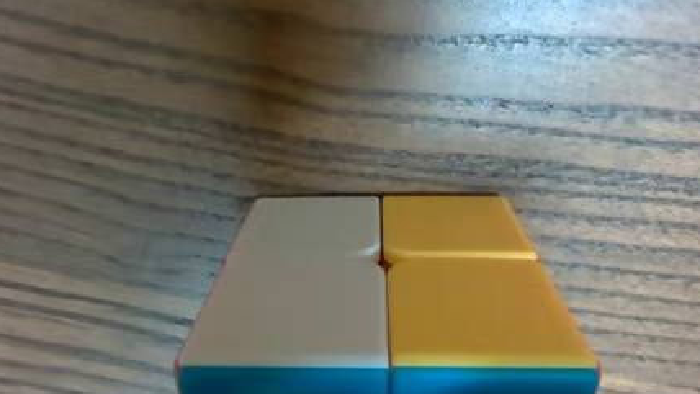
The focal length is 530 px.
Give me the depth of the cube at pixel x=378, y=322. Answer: Approximately 0.07 m
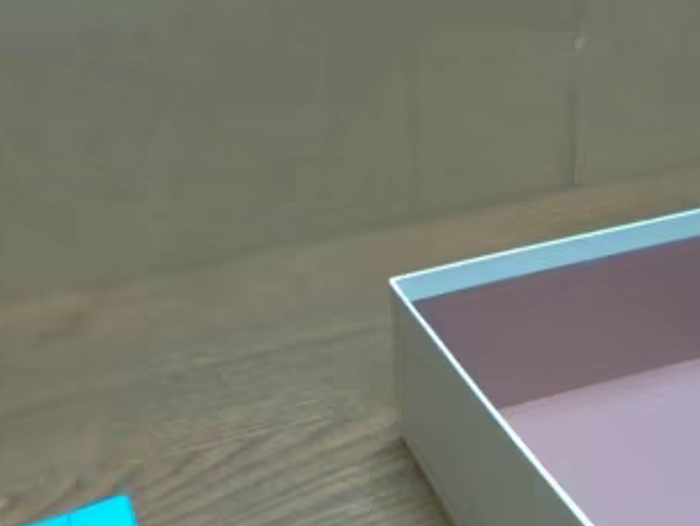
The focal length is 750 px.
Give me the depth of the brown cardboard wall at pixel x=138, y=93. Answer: Approximately 0.55 m
